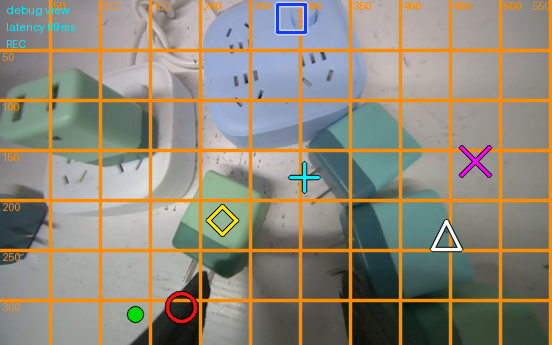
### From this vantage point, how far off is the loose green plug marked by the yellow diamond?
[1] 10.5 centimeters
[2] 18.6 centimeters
1

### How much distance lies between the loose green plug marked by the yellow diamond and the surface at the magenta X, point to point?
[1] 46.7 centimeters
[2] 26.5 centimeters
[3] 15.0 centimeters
3

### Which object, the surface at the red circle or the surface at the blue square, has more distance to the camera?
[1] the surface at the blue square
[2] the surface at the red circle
1

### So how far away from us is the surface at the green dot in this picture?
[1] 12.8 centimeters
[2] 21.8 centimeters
1

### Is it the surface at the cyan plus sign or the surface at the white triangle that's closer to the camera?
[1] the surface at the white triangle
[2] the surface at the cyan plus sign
1

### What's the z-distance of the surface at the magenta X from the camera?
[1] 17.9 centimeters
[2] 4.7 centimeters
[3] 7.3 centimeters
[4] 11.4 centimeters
4

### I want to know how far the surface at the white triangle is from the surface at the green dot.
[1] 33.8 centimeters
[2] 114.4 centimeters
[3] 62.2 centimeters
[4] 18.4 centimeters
4

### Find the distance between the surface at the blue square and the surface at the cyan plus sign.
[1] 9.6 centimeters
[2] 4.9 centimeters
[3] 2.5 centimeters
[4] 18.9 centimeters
1

